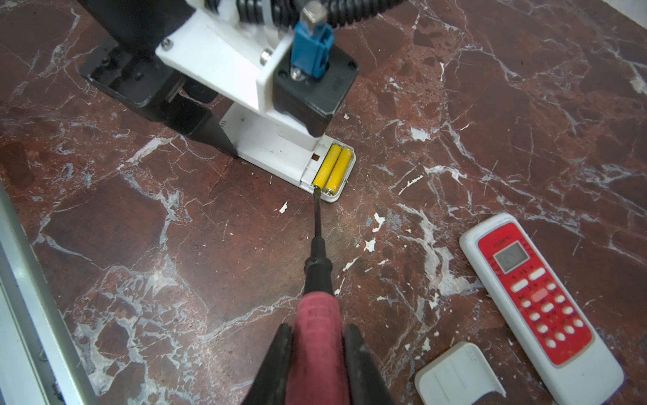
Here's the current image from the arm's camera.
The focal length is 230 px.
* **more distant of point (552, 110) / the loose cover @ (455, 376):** point (552, 110)
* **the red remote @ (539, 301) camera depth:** 178 mm
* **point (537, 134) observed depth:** 247 mm
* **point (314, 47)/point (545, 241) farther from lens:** point (545, 241)
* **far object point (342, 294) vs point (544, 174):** point (544, 174)
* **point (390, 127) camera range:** 240 mm
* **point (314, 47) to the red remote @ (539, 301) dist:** 235 mm
